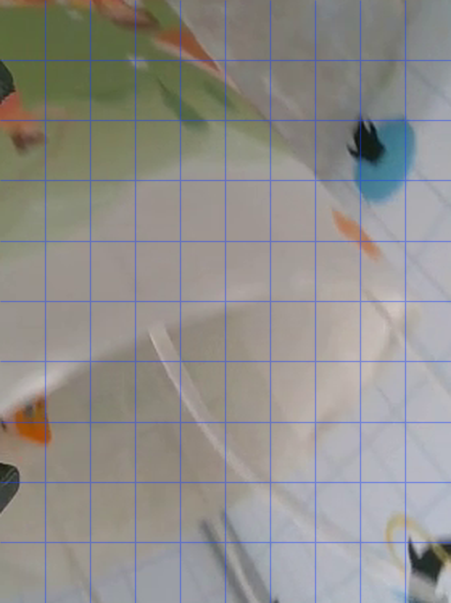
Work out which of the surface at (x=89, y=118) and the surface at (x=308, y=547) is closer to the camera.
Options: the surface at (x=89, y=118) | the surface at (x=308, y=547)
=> the surface at (x=89, y=118)
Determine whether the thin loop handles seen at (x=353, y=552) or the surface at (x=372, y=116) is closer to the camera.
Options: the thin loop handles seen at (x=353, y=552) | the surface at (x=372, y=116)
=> the surface at (x=372, y=116)
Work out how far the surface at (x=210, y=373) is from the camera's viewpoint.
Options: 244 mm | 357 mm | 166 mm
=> 357 mm
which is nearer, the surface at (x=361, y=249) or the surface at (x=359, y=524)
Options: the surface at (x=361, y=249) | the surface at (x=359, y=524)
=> the surface at (x=361, y=249)
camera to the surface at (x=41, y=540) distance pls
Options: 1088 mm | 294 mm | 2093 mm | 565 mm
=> 294 mm
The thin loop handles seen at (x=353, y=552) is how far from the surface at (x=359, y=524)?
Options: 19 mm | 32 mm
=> 32 mm
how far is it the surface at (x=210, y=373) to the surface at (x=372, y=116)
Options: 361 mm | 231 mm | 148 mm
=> 361 mm
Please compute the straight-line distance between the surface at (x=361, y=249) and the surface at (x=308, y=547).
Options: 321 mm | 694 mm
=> 694 mm
